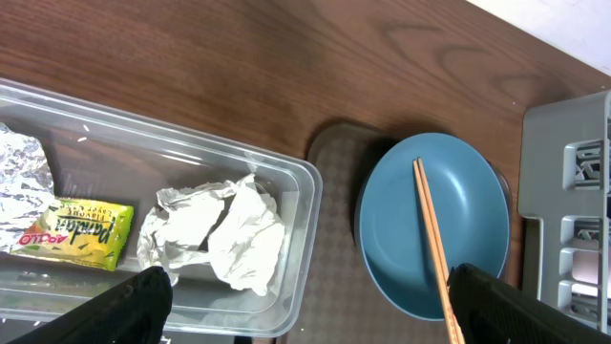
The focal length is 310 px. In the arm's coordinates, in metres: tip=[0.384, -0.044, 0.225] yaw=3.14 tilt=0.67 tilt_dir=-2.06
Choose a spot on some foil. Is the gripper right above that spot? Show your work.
Foil: pixel (26, 180)
Going straight down, the gripper lands at: (229, 235)
Offset right in the image ≈ -0.161 m
Offset up in the image ≈ 0.044 m
Image right, in the arm's axes = (cos(yaw), sin(yaw)) = (cos(3.14), sin(3.14)) = (-1.000, 0.002)
Image up, in the arm's axes = (-sin(yaw), cos(yaw)) = (-0.002, -1.000)
Move = offset right × image right + offset up × image up = -0.161 × (-1.000, 0.002) + 0.044 × (-0.002, -1.000) = (0.161, -0.044) m
Goal = tip + move = (0.384, -0.044) + (0.161, -0.044) = (0.545, -0.088) m
Length of the move = √(0.161² + (-0.044)²) = 0.167 m
Lined up (within 0.02 m)? 0.167 ≥ 0.02, so no
